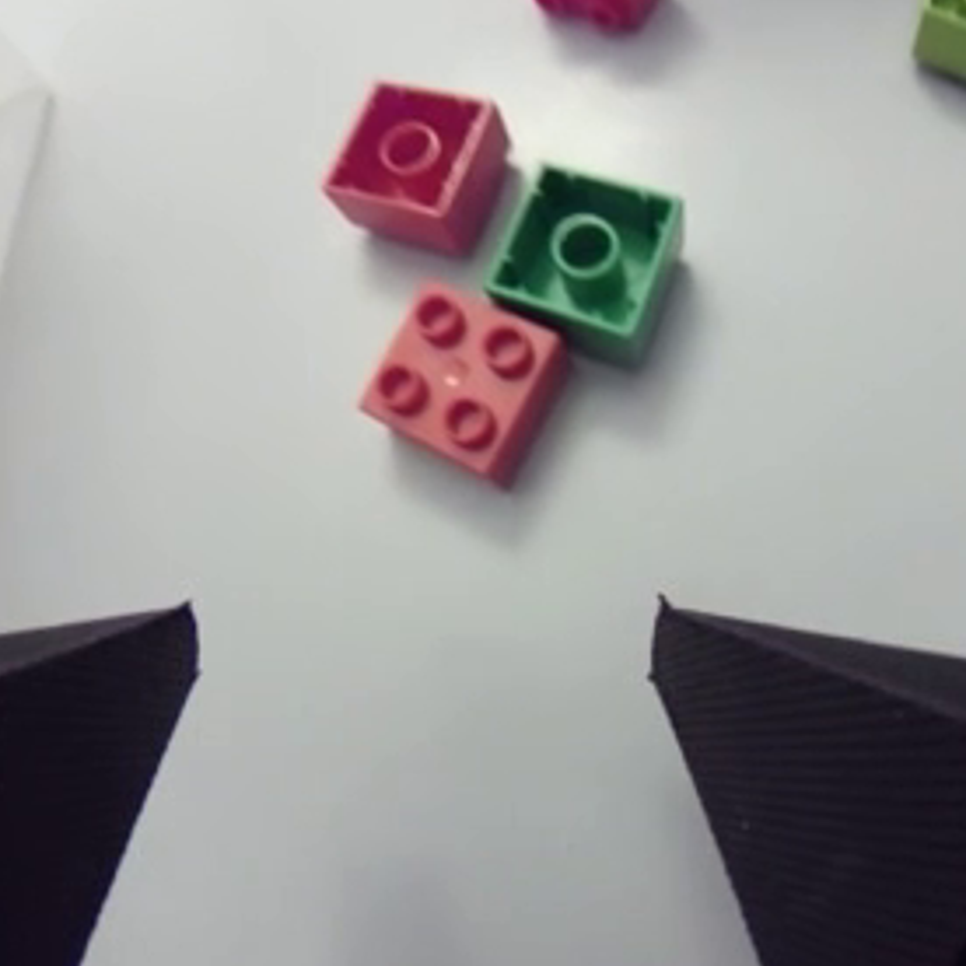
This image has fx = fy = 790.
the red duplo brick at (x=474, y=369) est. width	3.5 centimetres
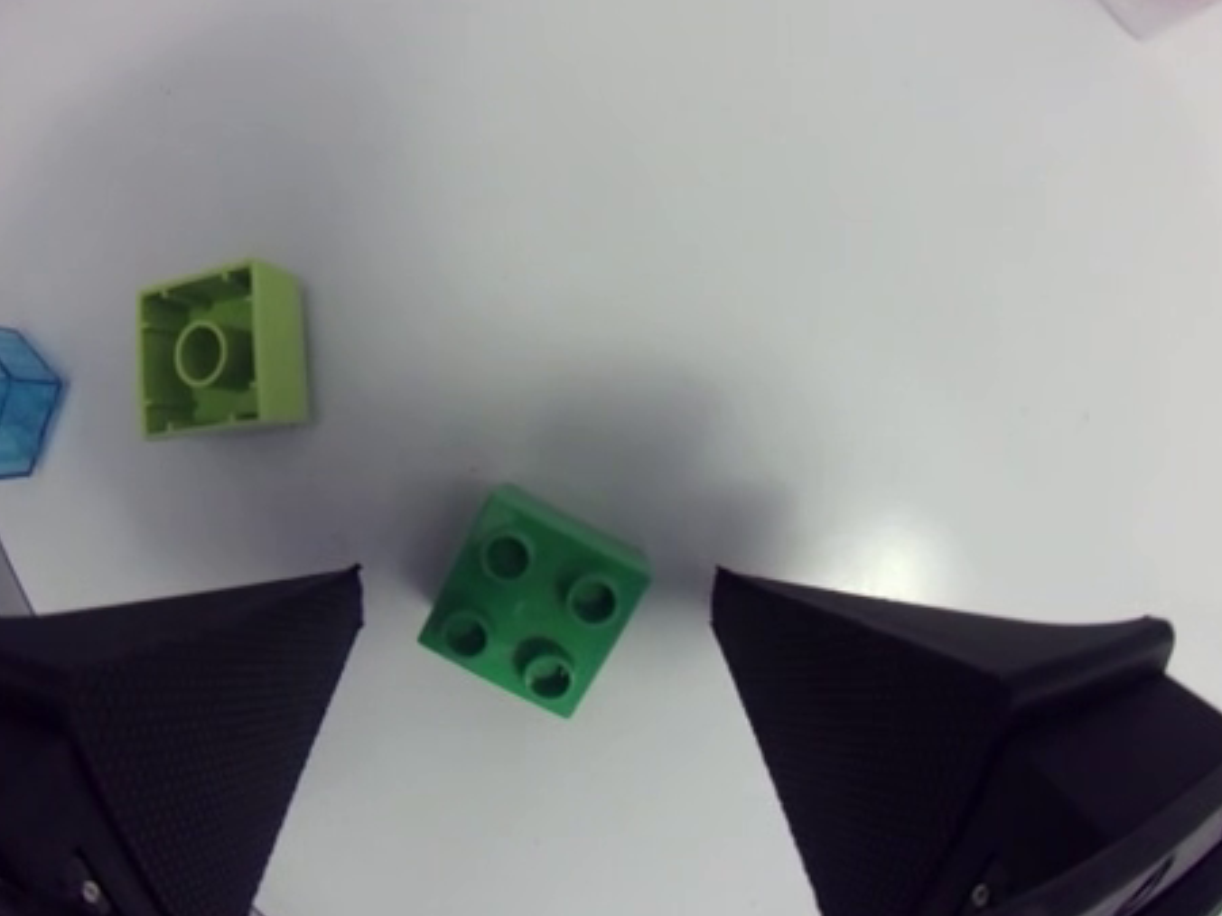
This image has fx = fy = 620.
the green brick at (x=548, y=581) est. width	3.1 centimetres
